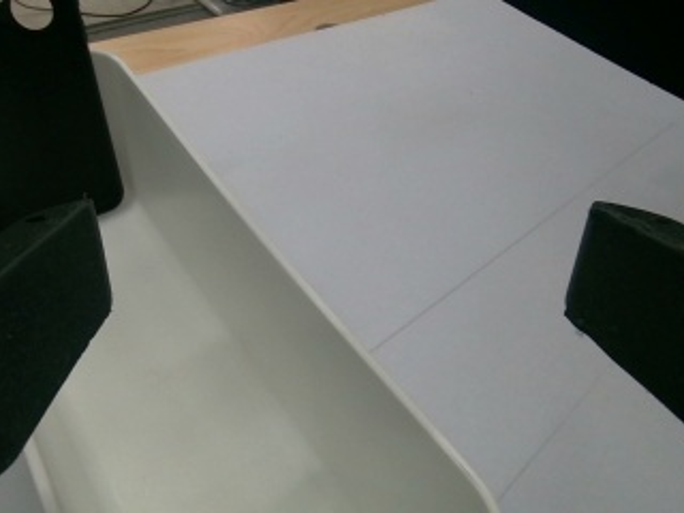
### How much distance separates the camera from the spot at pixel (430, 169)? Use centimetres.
Depth: 37.4 centimetres.

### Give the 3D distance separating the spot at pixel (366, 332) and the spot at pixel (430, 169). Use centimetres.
Straight line: 16.4 centimetres.

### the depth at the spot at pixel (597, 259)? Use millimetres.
85 millimetres from the camera.

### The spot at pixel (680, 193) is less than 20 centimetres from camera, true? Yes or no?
No

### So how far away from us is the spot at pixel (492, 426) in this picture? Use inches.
Estimated at 9.8 inches.

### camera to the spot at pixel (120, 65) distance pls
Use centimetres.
22.2 centimetres or so.

